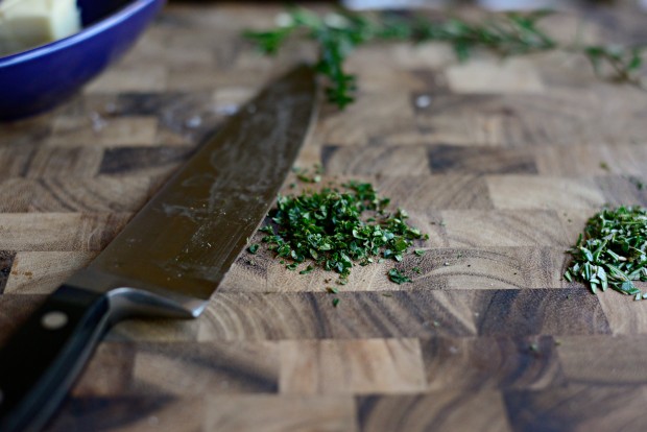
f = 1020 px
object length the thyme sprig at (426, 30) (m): 0.220
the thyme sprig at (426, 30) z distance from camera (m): 0.564
